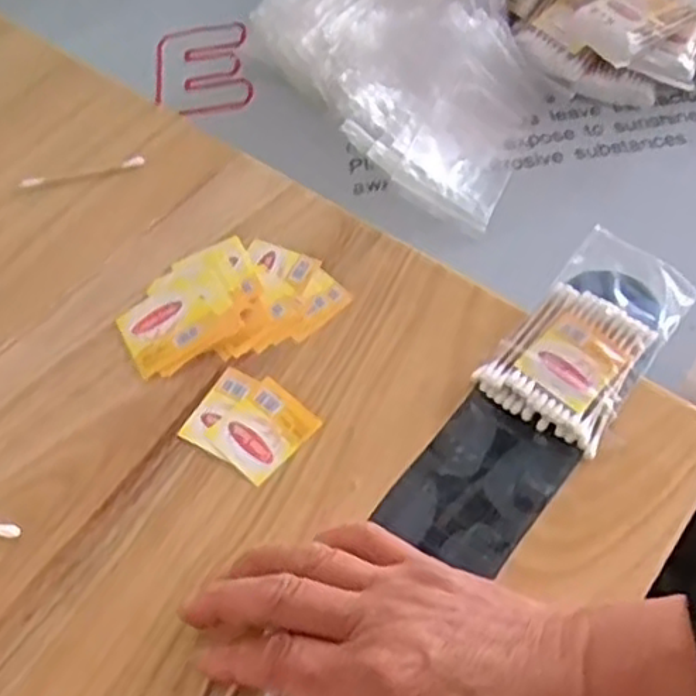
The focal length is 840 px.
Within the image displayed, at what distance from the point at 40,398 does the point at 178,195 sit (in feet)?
0.455

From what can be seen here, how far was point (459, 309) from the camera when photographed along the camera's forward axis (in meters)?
0.436

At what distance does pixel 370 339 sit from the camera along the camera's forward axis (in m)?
0.432

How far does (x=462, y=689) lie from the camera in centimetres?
29.8

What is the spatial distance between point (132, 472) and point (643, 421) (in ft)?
0.791

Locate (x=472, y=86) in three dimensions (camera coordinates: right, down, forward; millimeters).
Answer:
(83, -174, 551)

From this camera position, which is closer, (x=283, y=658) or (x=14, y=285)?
(x=283, y=658)

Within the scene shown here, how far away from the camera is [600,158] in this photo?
554 mm

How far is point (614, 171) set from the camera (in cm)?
54.8

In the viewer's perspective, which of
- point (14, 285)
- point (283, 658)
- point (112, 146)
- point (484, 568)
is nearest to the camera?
point (283, 658)

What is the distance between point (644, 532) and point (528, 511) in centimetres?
5.0

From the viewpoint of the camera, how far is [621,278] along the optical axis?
1.428ft

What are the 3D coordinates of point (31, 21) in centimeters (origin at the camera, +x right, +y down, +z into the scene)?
(-28.4, -29.3, 75.7)

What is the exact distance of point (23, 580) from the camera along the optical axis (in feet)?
1.251

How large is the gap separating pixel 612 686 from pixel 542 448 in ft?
0.402

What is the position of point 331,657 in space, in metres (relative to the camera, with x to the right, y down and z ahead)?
(-0.006, 0.111, 0.311)

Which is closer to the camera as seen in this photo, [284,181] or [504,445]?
[504,445]

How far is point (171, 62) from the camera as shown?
0.624 metres

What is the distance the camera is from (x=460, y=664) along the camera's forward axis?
30.2 centimetres

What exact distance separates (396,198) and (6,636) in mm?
318

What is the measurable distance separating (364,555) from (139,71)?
0.590 meters

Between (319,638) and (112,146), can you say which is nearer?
(319,638)

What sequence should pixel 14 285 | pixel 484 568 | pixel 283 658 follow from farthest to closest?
pixel 14 285 → pixel 484 568 → pixel 283 658
